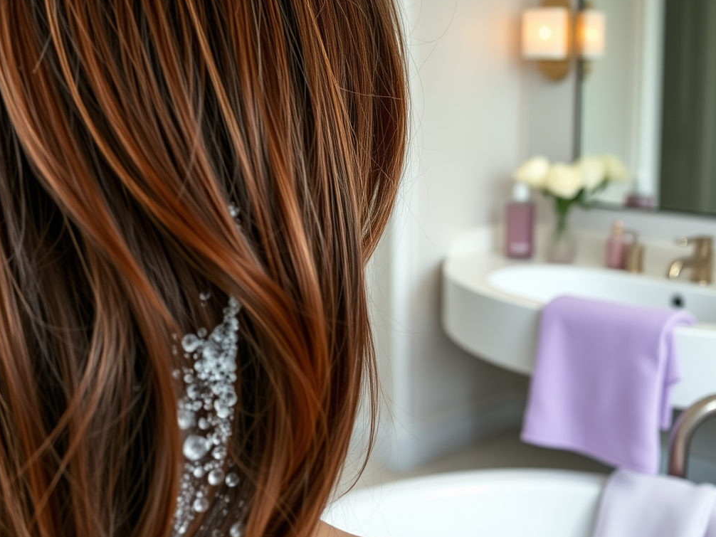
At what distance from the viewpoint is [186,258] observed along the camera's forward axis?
0.38 metres

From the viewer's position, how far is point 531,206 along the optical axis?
2.05m

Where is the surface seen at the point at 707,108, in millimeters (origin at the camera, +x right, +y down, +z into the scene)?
(856, -393, 1852)

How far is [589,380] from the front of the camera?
156 centimetres

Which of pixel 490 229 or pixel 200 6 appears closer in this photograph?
pixel 200 6

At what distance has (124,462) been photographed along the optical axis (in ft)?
1.31

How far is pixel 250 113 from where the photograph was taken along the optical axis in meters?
0.37

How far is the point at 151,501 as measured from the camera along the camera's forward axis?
1.32 ft

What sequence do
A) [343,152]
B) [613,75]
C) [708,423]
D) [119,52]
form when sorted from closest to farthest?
[119,52] < [343,152] < [708,423] < [613,75]

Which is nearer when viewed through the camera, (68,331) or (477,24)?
(68,331)

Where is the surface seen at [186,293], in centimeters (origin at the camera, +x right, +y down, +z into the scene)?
(-9, 1, 39)

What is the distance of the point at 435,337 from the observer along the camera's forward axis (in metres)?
2.19

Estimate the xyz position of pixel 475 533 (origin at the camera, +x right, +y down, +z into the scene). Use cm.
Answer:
(19, 43, 121)

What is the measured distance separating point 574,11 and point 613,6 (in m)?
0.13

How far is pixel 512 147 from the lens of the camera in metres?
2.27

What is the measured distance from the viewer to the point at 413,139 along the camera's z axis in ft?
5.89

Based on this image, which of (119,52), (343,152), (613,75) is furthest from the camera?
(613,75)

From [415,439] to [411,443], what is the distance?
0.05 m

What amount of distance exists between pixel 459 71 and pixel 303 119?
5.78 ft

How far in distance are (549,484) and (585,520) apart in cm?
8

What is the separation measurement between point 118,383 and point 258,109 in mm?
154

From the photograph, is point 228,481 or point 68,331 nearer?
point 68,331

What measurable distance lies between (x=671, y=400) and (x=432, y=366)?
2.80 ft
